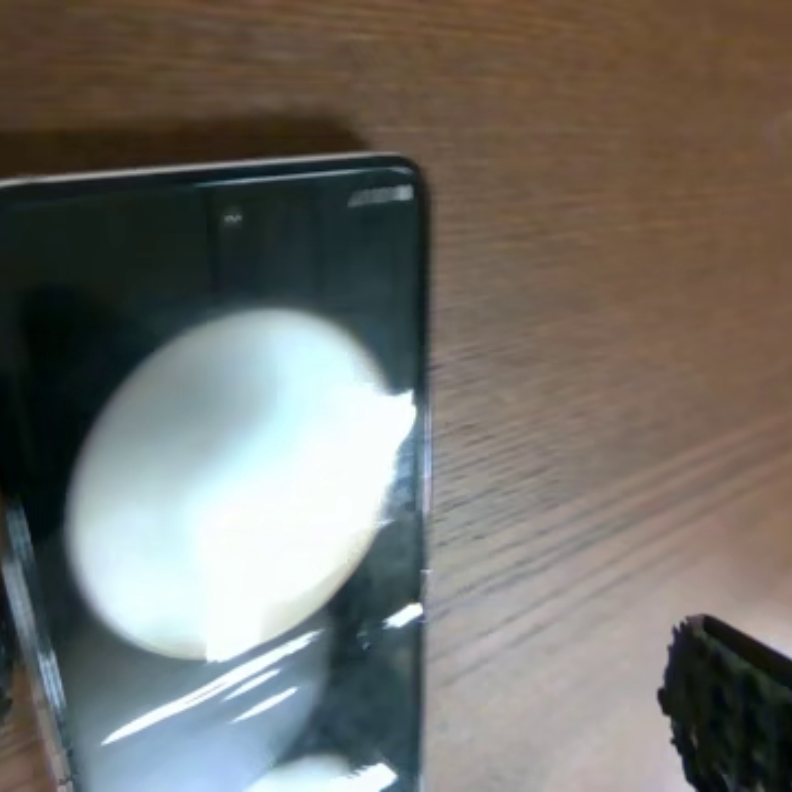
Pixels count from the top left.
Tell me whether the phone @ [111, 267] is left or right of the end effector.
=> left
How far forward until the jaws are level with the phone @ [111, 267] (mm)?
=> around 14 mm
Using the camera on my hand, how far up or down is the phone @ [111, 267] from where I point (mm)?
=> up: 48 mm
